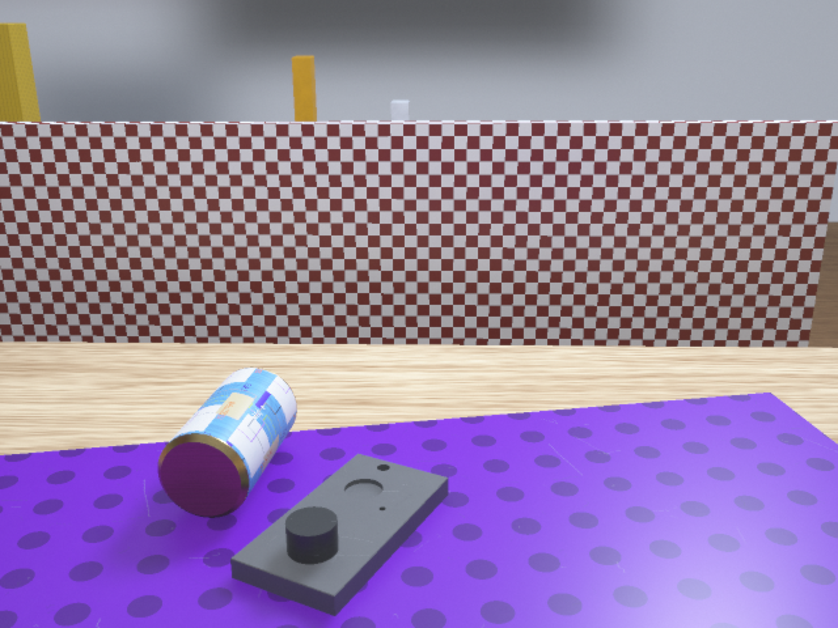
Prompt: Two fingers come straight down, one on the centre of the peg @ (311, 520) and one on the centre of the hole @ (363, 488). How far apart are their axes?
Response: 76 mm.

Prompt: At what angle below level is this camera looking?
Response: 20 degrees.

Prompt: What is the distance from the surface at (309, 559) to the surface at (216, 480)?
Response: 99 mm.

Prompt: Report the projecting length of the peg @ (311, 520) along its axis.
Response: 20 mm.

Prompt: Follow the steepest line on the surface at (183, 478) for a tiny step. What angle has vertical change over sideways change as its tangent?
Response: 90 degrees.

